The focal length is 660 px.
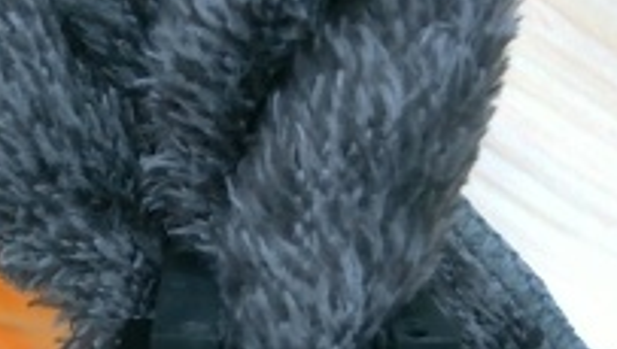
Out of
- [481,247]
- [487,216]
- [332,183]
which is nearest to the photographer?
[332,183]

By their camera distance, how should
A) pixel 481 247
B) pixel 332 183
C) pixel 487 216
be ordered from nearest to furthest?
1. pixel 332 183
2. pixel 481 247
3. pixel 487 216

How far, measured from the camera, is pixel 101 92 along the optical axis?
3.38 inches

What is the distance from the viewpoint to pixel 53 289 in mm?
83

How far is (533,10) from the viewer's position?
0.280 m

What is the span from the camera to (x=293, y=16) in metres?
0.078

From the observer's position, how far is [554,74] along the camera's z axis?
26.7 cm

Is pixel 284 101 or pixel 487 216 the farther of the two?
pixel 487 216

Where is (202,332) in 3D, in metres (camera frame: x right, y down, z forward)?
(-0.012, 0.018, 0.072)

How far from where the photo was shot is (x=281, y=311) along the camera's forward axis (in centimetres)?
7.6

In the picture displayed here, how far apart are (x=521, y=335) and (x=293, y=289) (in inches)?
1.90

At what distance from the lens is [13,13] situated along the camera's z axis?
0.265 feet

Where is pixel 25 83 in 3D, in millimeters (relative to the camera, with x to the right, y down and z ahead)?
(-36, -11, 80)

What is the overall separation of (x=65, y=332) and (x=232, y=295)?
0.088 feet

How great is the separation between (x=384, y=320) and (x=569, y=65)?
0.219m

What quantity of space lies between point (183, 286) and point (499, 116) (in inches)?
7.63

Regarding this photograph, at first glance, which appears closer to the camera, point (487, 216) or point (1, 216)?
point (1, 216)

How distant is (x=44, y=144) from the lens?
0.081 meters

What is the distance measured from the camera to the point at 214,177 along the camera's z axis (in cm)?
8.5

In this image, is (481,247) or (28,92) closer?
(28,92)

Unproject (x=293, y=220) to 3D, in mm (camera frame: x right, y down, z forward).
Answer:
(-2, 5, 78)

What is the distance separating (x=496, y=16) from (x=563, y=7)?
224 millimetres

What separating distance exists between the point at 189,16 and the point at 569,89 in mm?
216
